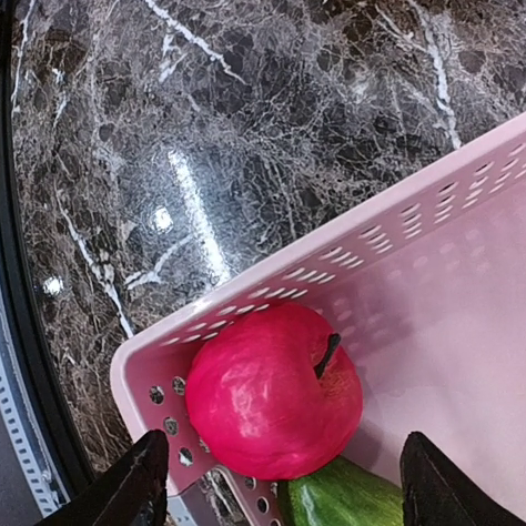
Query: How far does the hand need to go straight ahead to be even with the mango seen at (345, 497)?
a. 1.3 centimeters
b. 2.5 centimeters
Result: b
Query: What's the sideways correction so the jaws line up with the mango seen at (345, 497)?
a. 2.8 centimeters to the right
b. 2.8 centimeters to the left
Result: a
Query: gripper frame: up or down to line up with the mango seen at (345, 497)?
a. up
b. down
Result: b
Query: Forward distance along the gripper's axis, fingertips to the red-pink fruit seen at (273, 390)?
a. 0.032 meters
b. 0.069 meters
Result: a
